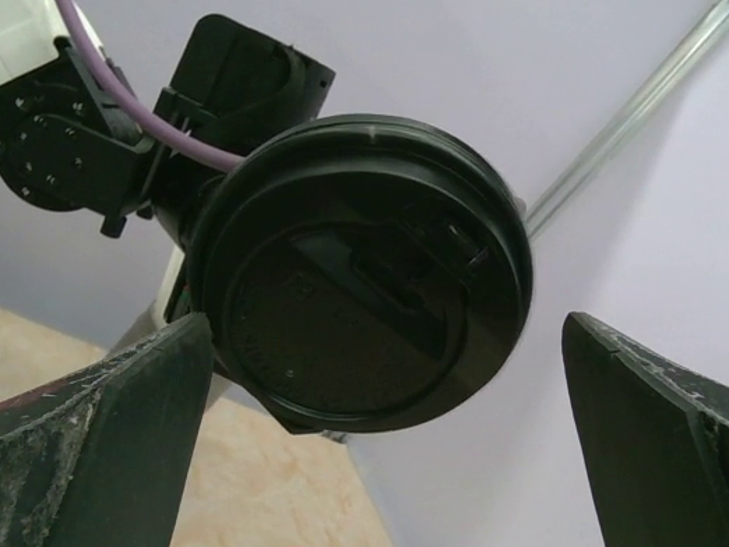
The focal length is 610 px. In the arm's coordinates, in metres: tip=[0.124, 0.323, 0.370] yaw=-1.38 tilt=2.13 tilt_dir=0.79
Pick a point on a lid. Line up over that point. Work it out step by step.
Lid: pixel (418, 306)
Spot straight below the gripper: (388, 330)
Gap right in the picture ≈ 0.000 m
Gap up in the picture ≈ -0.007 m, ignoring height (the point only appears above the landing spot because of the viewpoint)
Picture right, in the arm's axes = (cos(yaw), sin(yaw)) = (cos(-1.38), sin(-1.38)) = (0.190, -0.982)
Picture up, in the arm's axes = (-sin(yaw), cos(yaw)) = (0.982, 0.190)
Move = gap right × picture right + gap up × picture up = 0.000 × (0.190, -0.982) + (-0.007) × (0.982, 0.190) = (-0.007, -0.001) m
Goal = tip + move = (0.124, 0.323) + (-0.007, -0.001) = (0.117, 0.322) m
Length of the move = √((-0.007)² + (-0.001)²) = 0.007 m
Lined up already (within 0.02 m)? 0.007 < 0.02, so yes
